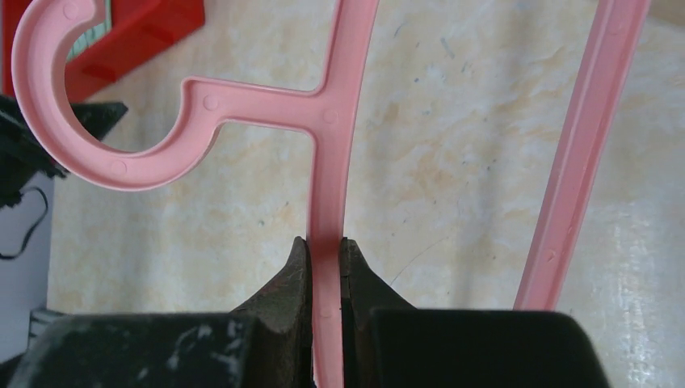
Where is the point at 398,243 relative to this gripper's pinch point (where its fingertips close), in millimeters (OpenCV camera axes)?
(57, 25, 184)

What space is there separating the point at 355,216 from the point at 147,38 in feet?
1.29

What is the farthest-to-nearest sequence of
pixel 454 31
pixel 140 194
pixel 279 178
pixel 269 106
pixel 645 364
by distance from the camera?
1. pixel 140 194
2. pixel 279 178
3. pixel 454 31
4. pixel 645 364
5. pixel 269 106

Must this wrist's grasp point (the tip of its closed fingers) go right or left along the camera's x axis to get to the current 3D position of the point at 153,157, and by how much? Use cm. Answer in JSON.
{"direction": "left", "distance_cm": 7.1}

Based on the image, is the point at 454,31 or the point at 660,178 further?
the point at 454,31

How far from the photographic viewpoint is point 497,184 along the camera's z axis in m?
0.30

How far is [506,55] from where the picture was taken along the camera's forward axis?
0.980 feet

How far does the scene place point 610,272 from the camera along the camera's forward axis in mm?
255

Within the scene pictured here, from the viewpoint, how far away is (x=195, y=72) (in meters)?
0.49

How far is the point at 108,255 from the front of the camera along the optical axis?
22.01 inches

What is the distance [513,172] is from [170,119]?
0.46 metres

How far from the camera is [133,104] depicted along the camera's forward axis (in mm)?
550

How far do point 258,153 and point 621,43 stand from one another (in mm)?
354

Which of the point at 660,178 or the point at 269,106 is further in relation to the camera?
the point at 660,178

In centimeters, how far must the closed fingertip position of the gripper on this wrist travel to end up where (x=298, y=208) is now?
24.5

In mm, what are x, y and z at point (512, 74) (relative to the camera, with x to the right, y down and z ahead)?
(145, -104, 296)

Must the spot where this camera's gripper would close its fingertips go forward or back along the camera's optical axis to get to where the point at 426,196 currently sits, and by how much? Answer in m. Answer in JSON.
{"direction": "forward", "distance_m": 0.175}

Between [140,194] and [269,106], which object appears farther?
[140,194]

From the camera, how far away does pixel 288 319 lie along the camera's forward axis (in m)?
0.07

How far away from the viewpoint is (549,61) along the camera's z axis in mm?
283

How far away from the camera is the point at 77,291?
1.955ft

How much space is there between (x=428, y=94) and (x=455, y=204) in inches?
4.19

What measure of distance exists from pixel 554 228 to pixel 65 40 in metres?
0.21

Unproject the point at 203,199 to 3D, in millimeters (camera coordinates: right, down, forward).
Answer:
(-184, 4, 462)

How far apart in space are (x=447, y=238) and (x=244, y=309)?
26.3 cm

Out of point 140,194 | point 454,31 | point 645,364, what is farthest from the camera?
point 140,194

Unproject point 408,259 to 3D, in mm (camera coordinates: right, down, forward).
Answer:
(61, 59, 328)
